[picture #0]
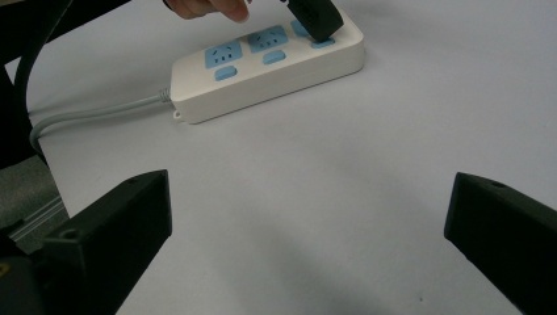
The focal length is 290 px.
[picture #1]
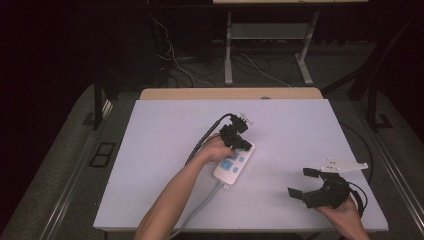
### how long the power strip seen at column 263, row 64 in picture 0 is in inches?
6.3

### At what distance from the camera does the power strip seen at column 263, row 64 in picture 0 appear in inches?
9.1

